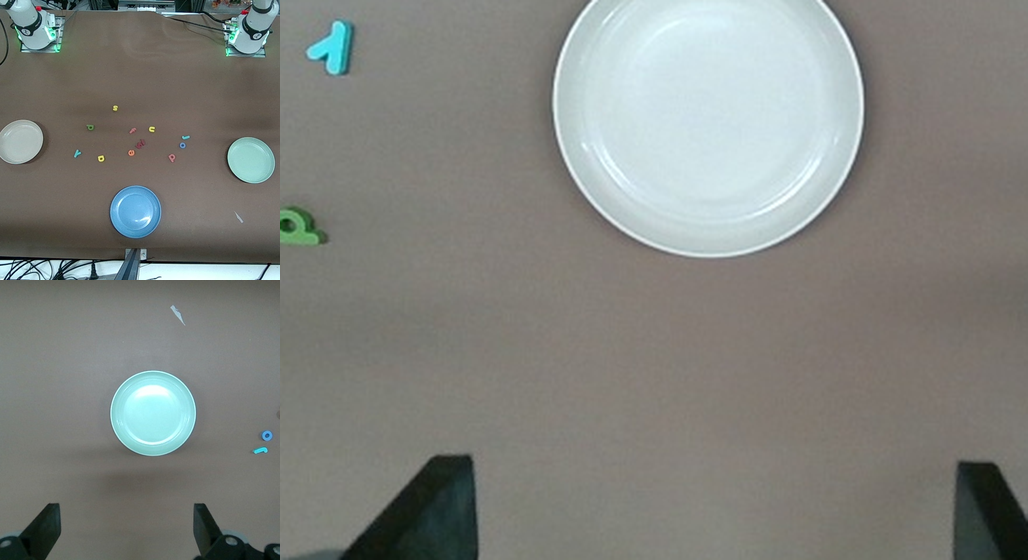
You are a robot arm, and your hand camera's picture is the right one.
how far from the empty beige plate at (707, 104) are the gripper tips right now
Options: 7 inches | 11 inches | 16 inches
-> 16 inches
